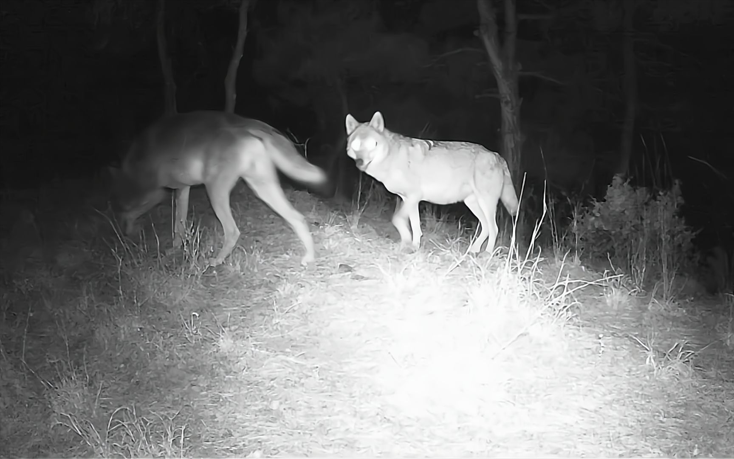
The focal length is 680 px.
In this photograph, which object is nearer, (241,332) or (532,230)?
(241,332)

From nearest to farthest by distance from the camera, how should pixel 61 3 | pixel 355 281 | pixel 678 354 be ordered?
1. pixel 678 354
2. pixel 355 281
3. pixel 61 3

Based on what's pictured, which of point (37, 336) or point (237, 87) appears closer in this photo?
point (37, 336)

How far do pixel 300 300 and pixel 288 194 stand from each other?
820mm

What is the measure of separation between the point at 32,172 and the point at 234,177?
1.12 m

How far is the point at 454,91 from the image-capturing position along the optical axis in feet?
11.7

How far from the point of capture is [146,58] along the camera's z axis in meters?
3.36

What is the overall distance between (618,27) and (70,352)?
10.0 ft

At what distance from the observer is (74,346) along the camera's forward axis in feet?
6.57

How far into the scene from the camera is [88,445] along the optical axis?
1.63 m

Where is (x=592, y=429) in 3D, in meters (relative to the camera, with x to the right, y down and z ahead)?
(0.55, 0.49, 1.67)

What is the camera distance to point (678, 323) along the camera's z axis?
7.37 feet

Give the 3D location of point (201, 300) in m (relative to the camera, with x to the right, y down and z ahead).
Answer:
(-0.54, 0.23, 2.24)

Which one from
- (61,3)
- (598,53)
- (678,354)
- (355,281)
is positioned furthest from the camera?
(598,53)

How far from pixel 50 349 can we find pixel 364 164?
4.01ft

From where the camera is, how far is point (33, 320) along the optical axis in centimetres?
215

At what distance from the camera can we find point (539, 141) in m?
3.71

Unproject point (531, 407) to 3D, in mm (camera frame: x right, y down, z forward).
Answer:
(417, 450, 1732)

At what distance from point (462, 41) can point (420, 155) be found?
3.40 ft

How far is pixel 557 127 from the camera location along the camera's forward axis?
12.4 feet

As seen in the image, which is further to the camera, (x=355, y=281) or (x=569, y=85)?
(x=569, y=85)

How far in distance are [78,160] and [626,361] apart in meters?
2.47

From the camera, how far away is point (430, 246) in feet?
9.00
